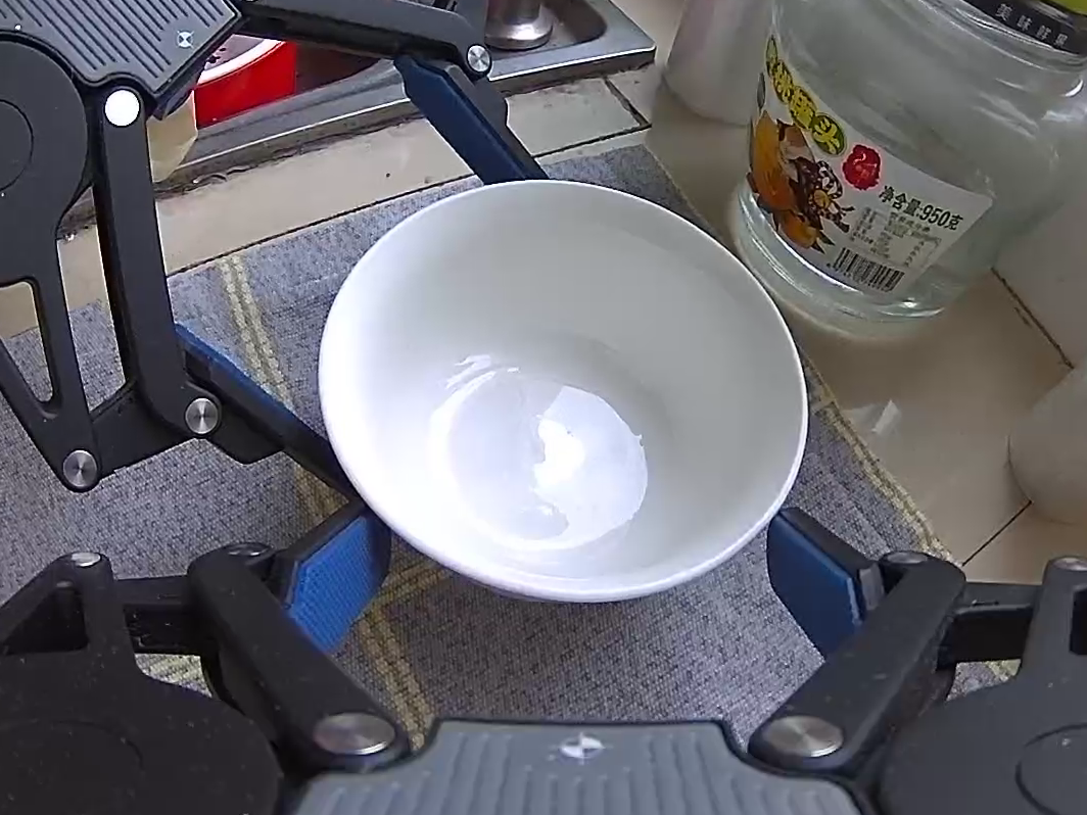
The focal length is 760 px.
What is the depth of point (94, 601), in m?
0.072
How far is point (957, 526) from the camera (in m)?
0.216
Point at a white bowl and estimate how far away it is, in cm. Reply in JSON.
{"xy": [564, 395], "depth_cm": 18.1}
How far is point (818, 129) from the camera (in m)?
0.204
